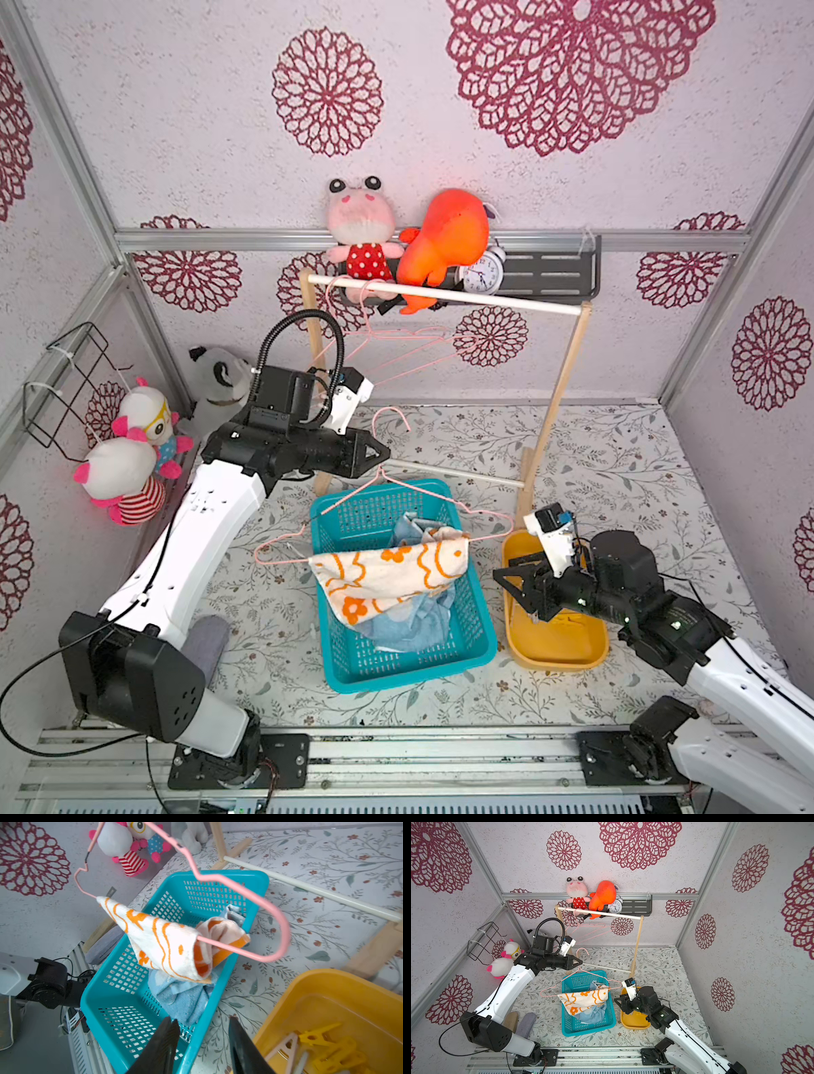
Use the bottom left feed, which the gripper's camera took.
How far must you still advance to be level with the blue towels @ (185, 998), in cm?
13.2
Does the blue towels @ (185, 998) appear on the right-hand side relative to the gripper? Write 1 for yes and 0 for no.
0
